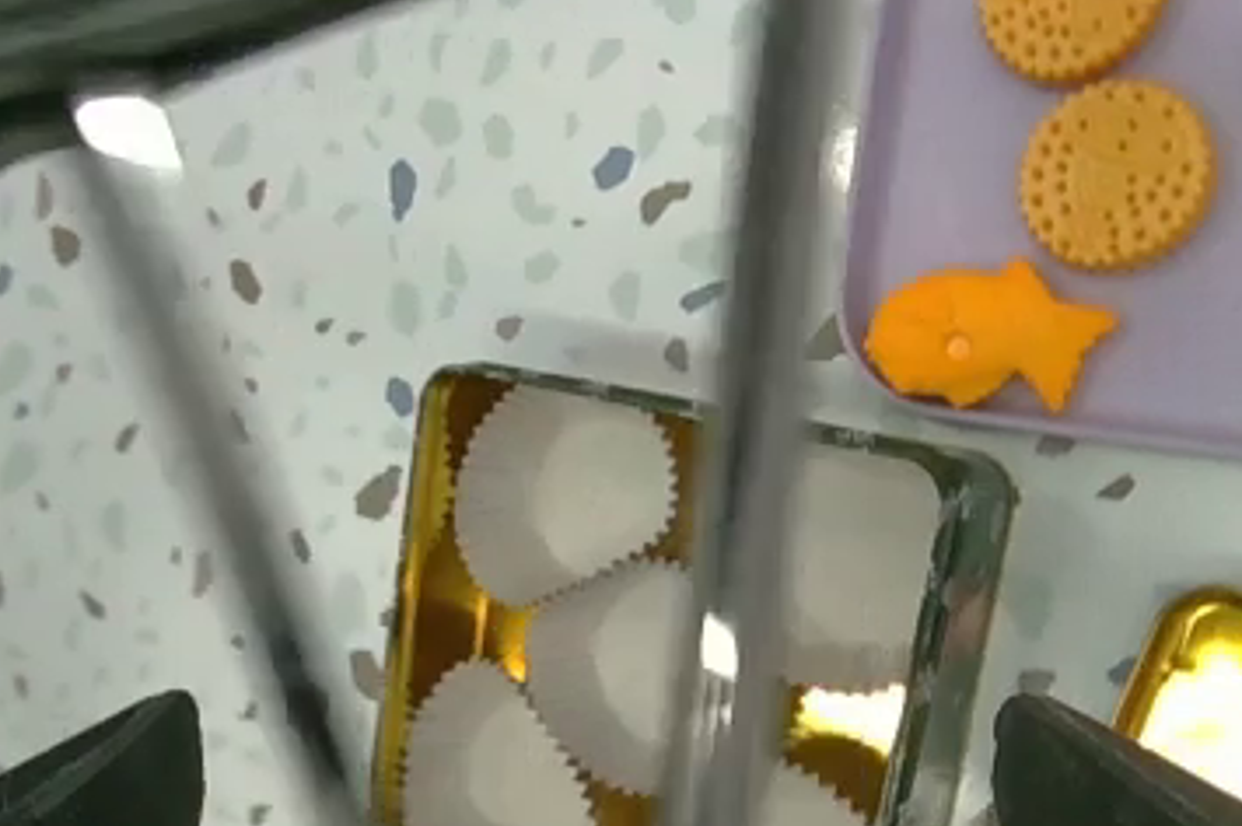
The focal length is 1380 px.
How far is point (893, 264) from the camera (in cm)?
38.8
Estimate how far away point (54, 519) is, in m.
0.61
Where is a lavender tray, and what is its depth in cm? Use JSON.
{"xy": [1229, 397], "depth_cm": 34.2}
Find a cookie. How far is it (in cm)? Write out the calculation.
Pixel: (1114, 169)
Edges: (1053, 112), (1181, 240)
Apparent size = √((1181 − 1053)² + (240 − 112)²) = 181 px
True size ≈ 4.7 cm
Depth = focal length × true size / apparent size = 1380 × 4.7 / 181 = 35.8 cm
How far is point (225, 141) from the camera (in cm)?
53.4
